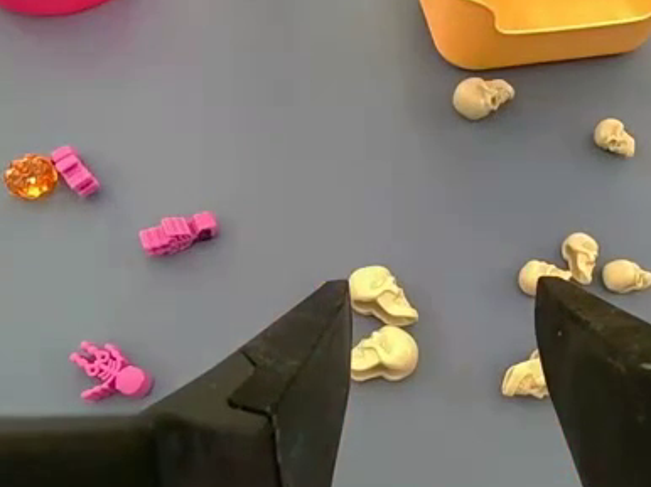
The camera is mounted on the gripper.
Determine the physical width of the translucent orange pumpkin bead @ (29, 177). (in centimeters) 2.3 centimeters
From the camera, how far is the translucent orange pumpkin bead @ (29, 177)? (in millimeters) 271 millimeters
